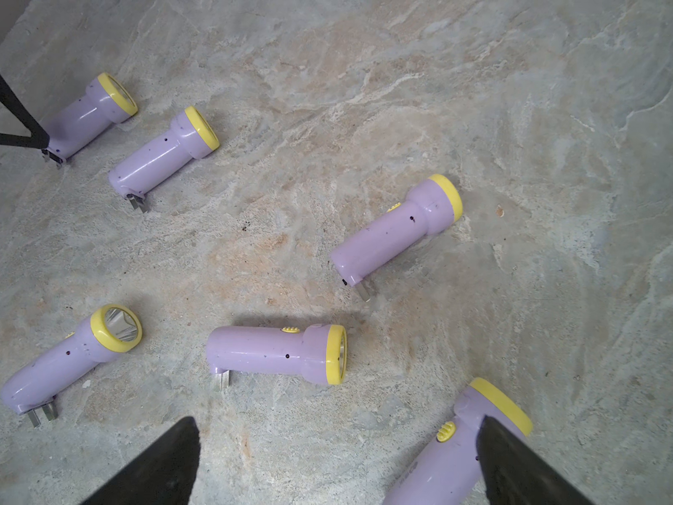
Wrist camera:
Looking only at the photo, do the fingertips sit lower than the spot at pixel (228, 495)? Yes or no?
No.
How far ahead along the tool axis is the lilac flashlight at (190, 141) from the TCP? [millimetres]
276 millimetres.
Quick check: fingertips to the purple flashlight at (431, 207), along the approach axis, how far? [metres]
0.180 metres.
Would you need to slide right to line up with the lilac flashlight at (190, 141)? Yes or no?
No.
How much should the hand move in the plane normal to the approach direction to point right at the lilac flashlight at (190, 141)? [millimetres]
Left by 162 millimetres, then up by 65 millimetres.
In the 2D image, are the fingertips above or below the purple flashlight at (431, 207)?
Below.
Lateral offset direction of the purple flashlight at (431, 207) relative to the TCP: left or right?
Right.
